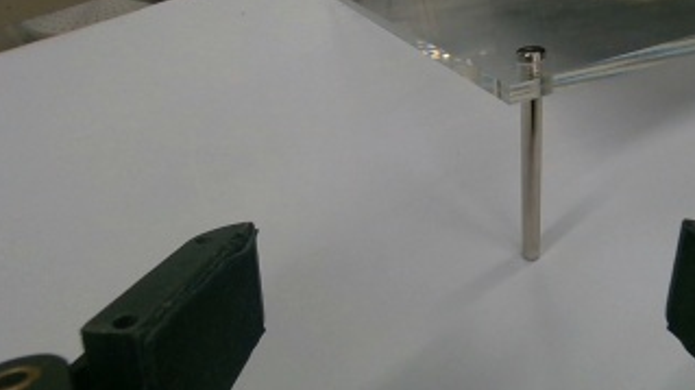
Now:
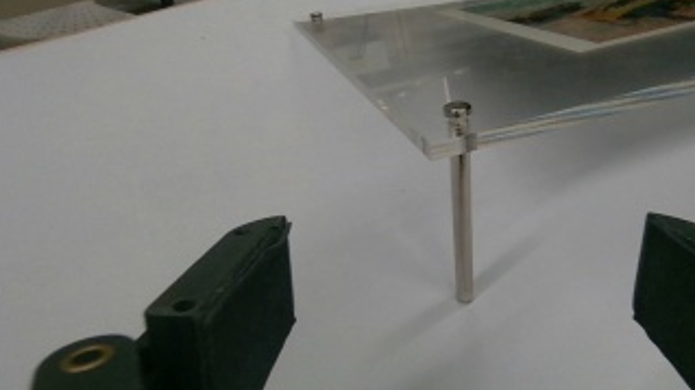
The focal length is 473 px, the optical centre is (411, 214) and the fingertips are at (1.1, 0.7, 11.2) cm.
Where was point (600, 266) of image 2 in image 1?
[671, 223]
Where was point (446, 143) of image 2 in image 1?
[522, 86]
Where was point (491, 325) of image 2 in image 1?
[556, 285]
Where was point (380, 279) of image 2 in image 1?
[440, 240]
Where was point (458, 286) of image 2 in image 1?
[524, 243]
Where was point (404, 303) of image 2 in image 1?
[466, 262]
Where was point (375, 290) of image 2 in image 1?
[436, 250]
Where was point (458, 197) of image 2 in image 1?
[529, 147]
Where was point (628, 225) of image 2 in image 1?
out of view
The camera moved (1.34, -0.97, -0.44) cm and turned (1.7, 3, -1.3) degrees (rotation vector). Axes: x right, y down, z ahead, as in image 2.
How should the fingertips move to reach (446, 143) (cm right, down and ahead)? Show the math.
Same point in image 1: (522, 86)
Lens distortion: small
Without the rotation = (522, 86) rotated by (-1.7, -3, 1.3) degrees = (498, 104)
Parallax in x = 498 - 446 = 52 px
Pixels from centre = 498 - 411 = 87 px
Depth = (focal length * move right - pixels from centre * move ahead) / parallax = (473 * 1.34 - 87 * (-0.44)) / 52 = (633.82 - (-38.28)) / 52 = 672.1 / 52 = 12.9 cm
Right of the camera = (x - centre x) * depth / focal length = (446 - 411) * 12.9 / 473 = 1.0 cm
Down from the camera = (y - centre y) * depth / focal length = (143 - 214) * 12.9 / 473 = -1.9 cm
From the fingertips = (right, down, depth) - fingertips = (1.0, -1.9, 12.9) - (1.1, 0.7, 11.2) = (-0.1, -2.6, 1.7) cm
Between the fingers? no
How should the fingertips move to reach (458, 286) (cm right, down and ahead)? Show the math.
Same point in image 1: (524, 243)
Lens distortion: small
Without the rotation = (524, 243) rotated by (-1.7, -3, 1.3) degrees = (498, 259)
Parallax in x = 498 - 458 = 40 px
Pixels from centre = 498 - 411 = 87 px
Depth = (focal length * move right - pixels from centre * move ahead) / parallax = (473 * 1.34 - 87 * (-0.44)) / 40 = (633.82 - (-38.28)) / 40 = 672.1 / 40 = 16.8 cm
Right of the camera = (x - centre x) * depth / focal length = (458 - 411) * 16.8 / 473 = 1.7 cm
Down from the camera = (y - centre y) * depth / focal length = (286 - 214) * 16.8 / 473 = 2.6 cm
From the fingertips = (right, down, depth) - fingertips = (1.7, 2.6, 16.8) - (1.1, 0.7, 11.2) = (0.6, 1.9, 5.6) cm
Between the fingers? no
